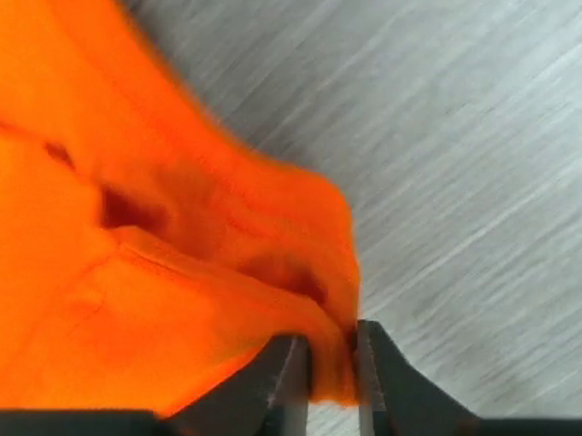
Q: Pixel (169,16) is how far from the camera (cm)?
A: 17.6 cm
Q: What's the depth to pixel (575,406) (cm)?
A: 20.4 cm
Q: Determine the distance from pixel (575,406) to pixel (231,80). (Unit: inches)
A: 6.8 in
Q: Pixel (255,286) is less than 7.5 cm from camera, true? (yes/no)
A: No
